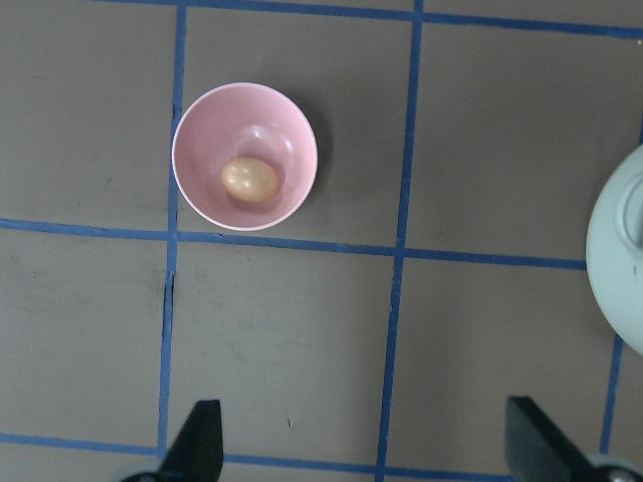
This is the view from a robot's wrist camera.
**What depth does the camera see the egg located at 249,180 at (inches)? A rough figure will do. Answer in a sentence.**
As far as I can tell, the egg located at 249,180 is 18 in from the camera.

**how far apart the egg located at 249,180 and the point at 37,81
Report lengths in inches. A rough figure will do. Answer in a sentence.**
Going straight from the egg located at 249,180 to the point at 37,81 covers 10 in.

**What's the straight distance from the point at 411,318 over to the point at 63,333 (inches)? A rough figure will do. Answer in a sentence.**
The point at 411,318 and the point at 63,333 are 15 in apart.

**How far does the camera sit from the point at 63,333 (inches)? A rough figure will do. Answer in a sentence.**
In this image, the depth of the point at 63,333 is roughly 20 in.

